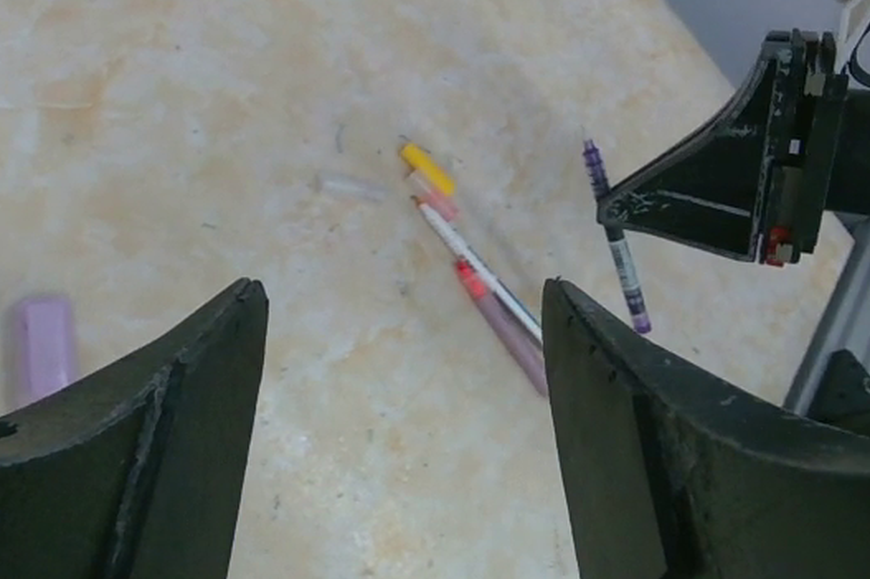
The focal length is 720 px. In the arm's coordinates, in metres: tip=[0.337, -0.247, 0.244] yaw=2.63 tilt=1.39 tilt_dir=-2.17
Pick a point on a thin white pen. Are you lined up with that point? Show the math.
Thin white pen: pixel (436, 221)
Where the gripper would land, going straight down: (188, 462)
Error right in the picture ≈ 0.130 m
Error up in the picture ≈ 0.152 m
Picture right, in the arm's axes = (cos(yaw), sin(yaw)) = (cos(2.63), sin(2.63)) = (-0.872, 0.490)
Picture up, in the arm's axes = (-sin(yaw), cos(yaw)) = (-0.490, -0.872)
Move = error right * picture right + error up * picture up = 0.130 * (-0.872, 0.490) + 0.152 * (-0.490, -0.872) = (-0.188, -0.069) m
Goal = tip + move = (0.337, -0.247) + (-0.188, -0.069) = (0.149, -0.316) m
Distance to move = sqrt((-0.188)^2 + (-0.069)^2) = 0.200 m
Lined up (within 0.02 m)? 0.200 >= 0.02, so no
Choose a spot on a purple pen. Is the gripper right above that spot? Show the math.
Purple pen: pixel (626, 273)
Where the gripper would land, going straight down: (188, 462)
Error right in the picture ≈ 0.206 m
Error up in the picture ≈ 0.102 m
Picture right, in the arm's axes = (cos(yaw), sin(yaw)) = (cos(2.63), sin(2.63)) = (-0.872, 0.490)
Picture up, in the arm's axes = (-sin(yaw), cos(yaw)) = (-0.490, -0.872)
Move = error right * picture right + error up * picture up = 0.206 * (-0.872, 0.490) + 0.102 * (-0.490, -0.872) = (-0.230, 0.012) m
Goal = tip + move = (0.337, -0.247) + (-0.230, 0.012) = (0.107, -0.235) m
Distance to move = sqrt((-0.230)^2 + 0.012^2) = 0.230 m
Lined up (within 0.02 m)? 0.230 >= 0.02, so no
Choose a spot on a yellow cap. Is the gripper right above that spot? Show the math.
Yellow cap: pixel (413, 152)
Where the gripper would land, going straight down: (188, 462)
Error right in the picture ≈ 0.112 m
Error up in the picture ≈ 0.196 m
Picture right, in the arm's axes = (cos(yaw), sin(yaw)) = (cos(2.63), sin(2.63)) = (-0.872, 0.490)
Picture up, in the arm's axes = (-sin(yaw), cos(yaw)) = (-0.490, -0.872)
Move = error right * picture right + error up * picture up = 0.112 * (-0.872, 0.490) + 0.196 * (-0.490, -0.872) = (-0.194, -0.116) m
Goal = tip + move = (0.337, -0.247) + (-0.194, -0.116) = (0.143, -0.363) m
Distance to move = sqrt((-0.194)^2 + (-0.116)^2) = 0.226 m
Lined up (within 0.02 m)? 0.226 >= 0.02, so no
